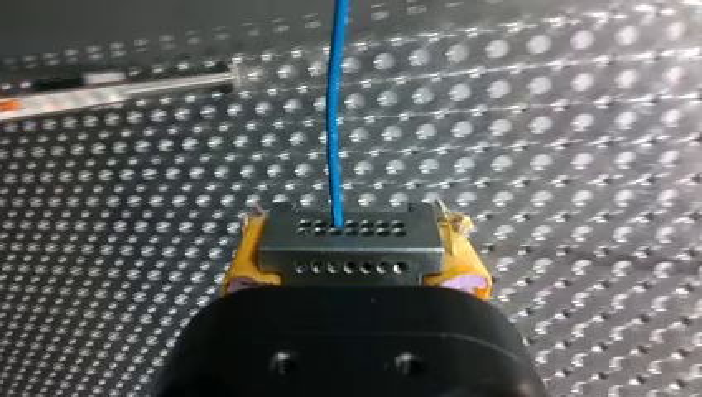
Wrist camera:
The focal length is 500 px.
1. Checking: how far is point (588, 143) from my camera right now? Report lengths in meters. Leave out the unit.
0.268
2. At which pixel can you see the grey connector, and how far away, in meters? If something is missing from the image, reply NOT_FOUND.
(348, 237), 0.114m
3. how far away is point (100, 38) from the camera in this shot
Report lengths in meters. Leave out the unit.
0.347
